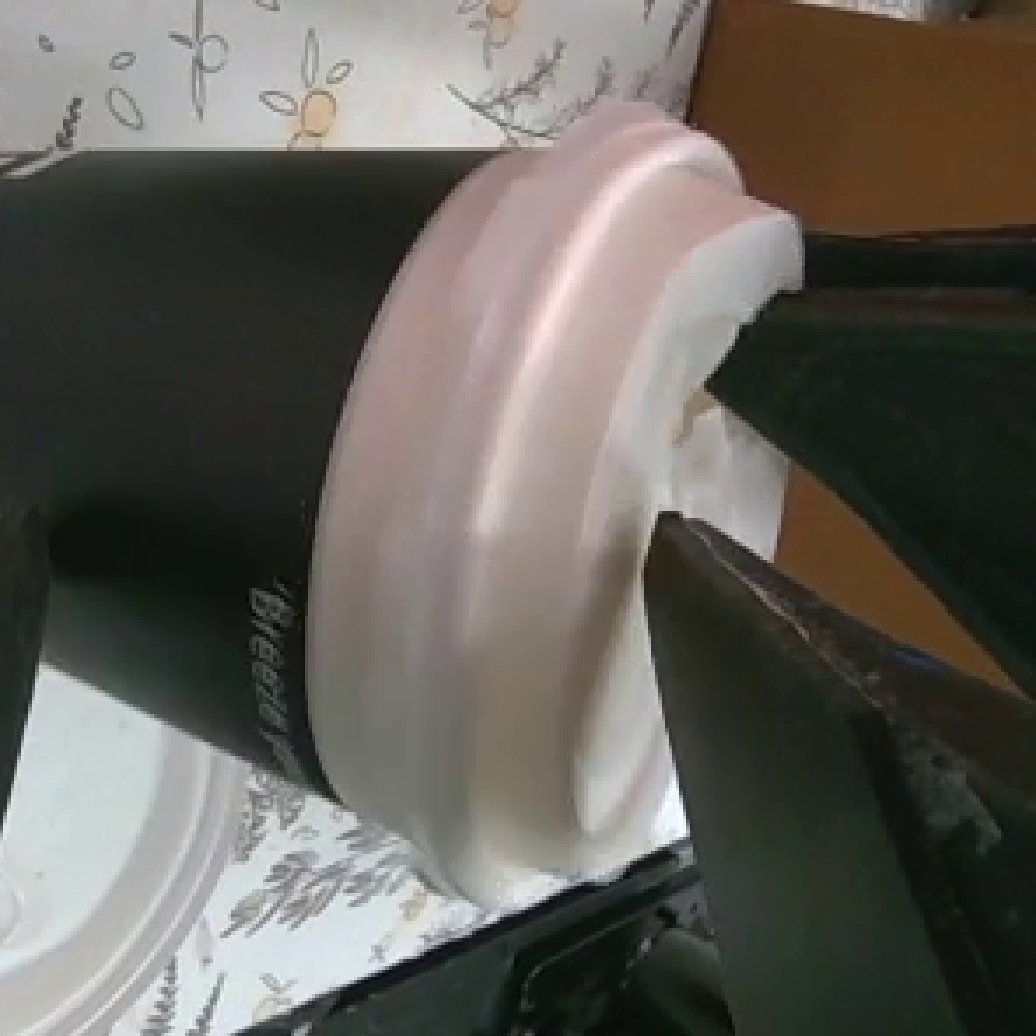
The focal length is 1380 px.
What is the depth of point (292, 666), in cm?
13.0
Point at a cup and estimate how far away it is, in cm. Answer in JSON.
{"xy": [341, 418], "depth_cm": 12.7}
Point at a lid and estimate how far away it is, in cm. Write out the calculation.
Pixel: (568, 302)
Endpoints: (437, 877), (629, 106)
Apparent size = √((629 − 437)² + (877 − 106)²) = 795 px
True size ≈ 8.0 cm
Depth = focal length × true size ÷ apparent size = 1380 × 8.0 ÷ 795 = 13.9 cm
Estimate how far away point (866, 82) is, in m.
0.336
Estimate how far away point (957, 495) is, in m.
0.163
